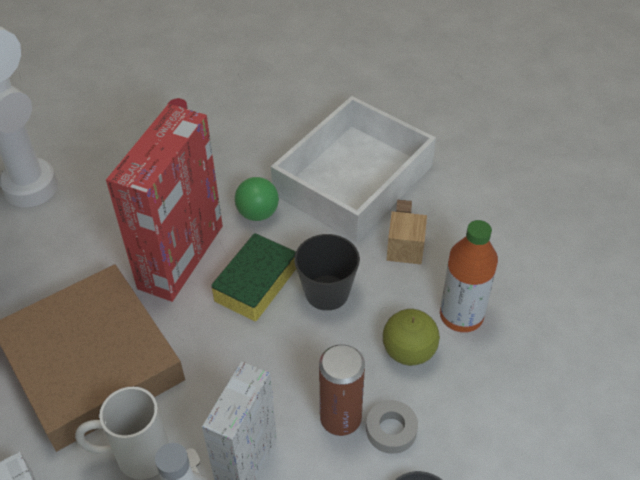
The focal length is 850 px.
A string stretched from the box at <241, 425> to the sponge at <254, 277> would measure 12.2in.
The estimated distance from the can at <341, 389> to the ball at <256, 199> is 14.8in.
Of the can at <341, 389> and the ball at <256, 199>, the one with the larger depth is the ball.
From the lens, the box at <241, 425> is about 35.3in away.
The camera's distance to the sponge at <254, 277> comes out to 46.2in.
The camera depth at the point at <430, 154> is 52.5in.
